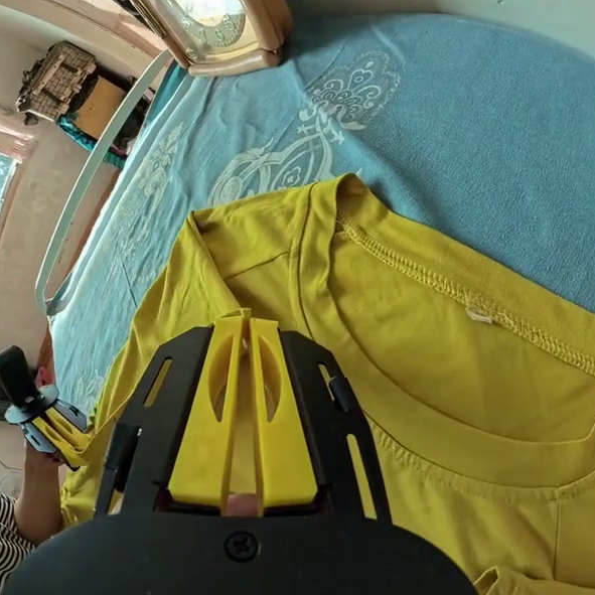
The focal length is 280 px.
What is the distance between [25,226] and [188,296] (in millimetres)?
3547

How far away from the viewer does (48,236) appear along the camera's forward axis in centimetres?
245.0

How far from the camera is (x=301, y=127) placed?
0.33m

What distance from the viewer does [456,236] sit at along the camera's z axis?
19.5cm

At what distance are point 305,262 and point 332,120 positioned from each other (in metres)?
0.18

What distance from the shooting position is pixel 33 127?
5.742ft

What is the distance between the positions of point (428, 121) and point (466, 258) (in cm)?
14.4

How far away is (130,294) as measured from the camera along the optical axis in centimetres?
46.7

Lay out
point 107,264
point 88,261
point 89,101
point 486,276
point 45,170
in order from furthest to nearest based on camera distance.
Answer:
point 45,170 → point 89,101 → point 88,261 → point 107,264 → point 486,276

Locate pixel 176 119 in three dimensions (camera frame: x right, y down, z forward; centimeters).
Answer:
(-28.1, -46.0, 59.6)

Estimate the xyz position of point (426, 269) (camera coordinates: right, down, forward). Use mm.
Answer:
(94, -22, 198)

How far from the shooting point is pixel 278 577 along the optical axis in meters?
0.04

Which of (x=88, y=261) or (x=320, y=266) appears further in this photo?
(x=88, y=261)

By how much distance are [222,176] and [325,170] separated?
0.18m

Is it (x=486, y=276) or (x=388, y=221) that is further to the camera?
(x=388, y=221)

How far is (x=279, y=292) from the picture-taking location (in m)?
0.27

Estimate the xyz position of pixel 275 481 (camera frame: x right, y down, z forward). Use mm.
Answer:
(-4, 43, 58)

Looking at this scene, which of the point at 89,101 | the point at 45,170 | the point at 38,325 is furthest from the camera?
the point at 38,325

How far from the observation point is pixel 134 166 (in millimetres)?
688

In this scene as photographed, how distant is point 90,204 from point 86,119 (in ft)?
4.50

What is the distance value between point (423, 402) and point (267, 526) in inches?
6.34

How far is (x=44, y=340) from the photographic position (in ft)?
9.56

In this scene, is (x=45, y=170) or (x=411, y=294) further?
(x=45, y=170)
